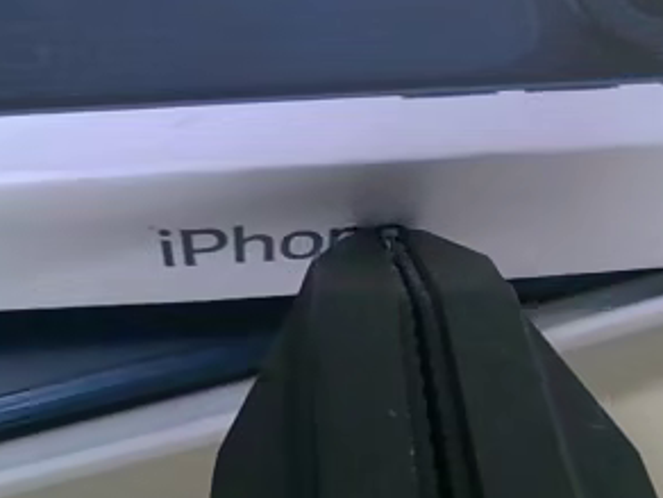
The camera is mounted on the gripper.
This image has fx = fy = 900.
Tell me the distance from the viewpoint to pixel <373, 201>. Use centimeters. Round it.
9 cm
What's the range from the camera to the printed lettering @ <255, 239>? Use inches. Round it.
4 in
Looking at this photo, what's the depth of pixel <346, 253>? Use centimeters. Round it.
9 cm
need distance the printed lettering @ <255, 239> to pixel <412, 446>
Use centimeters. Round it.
4 cm
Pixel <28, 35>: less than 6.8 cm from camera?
No
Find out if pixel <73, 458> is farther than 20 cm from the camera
No
